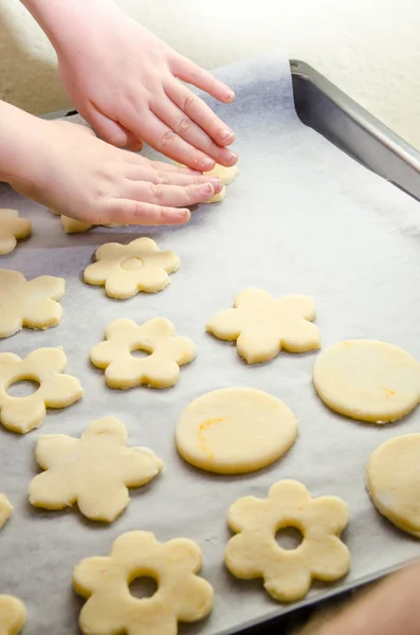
In camera coordinates, the round cookie at pixel (x=235, y=431) has a depth of 559 mm.
In camera coordinates, the unbaked dough shape at pixel (x=91, y=470) has a depth of 546 mm.
In camera coordinates, point (x=117, y=351) has a depth of 606 mm.
In camera coordinates, point (x=262, y=74) has a depth of 786 mm.
In camera coordinates, point (x=121, y=167) has a depth of 698 mm.
In camera coordinates, point (x=156, y=237) has a depth of 698 mm.
